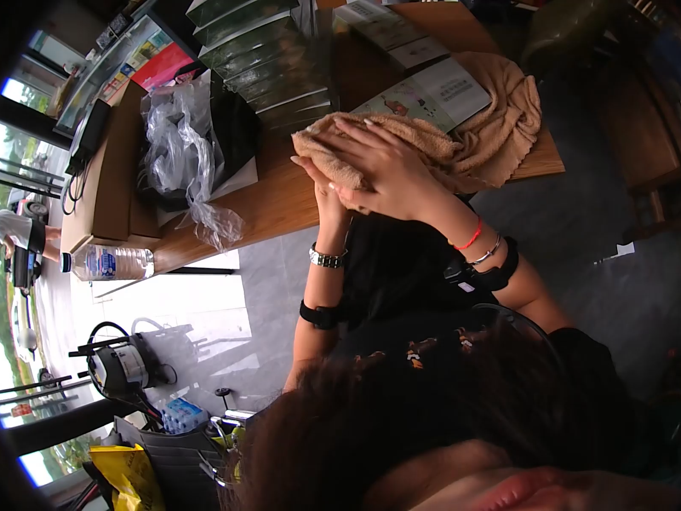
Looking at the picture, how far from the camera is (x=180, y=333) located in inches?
51.92

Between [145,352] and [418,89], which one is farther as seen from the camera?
[145,352]

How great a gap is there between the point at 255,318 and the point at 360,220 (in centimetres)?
84.0

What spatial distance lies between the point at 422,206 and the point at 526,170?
214 mm

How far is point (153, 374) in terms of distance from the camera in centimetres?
137.7

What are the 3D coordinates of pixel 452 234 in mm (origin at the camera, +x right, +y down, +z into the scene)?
(133, -26, 290)

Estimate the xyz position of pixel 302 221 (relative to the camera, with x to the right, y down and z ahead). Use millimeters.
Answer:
(-57, -50, 389)

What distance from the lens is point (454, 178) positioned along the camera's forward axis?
31.9 cm

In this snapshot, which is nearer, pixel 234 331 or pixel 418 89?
pixel 418 89

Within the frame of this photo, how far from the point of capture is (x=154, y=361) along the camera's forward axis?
1378 mm

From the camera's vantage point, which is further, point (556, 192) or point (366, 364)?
point (556, 192)

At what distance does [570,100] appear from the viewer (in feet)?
3.161

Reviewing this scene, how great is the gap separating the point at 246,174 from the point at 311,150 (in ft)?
0.524

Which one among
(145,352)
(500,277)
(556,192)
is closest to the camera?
(500,277)

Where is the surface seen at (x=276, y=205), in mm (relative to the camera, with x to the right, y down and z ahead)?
(-101, -78, 398)

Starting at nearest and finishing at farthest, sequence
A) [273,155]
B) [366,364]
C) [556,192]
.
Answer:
[366,364]
[273,155]
[556,192]

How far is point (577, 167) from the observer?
942 mm

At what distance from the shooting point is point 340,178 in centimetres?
27.7

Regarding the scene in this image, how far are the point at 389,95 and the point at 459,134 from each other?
0.378 ft

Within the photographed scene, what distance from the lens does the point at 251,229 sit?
40.8cm

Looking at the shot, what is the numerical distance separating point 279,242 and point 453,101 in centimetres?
100.9

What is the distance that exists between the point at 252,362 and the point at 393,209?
1.224m

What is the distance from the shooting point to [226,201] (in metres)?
0.424
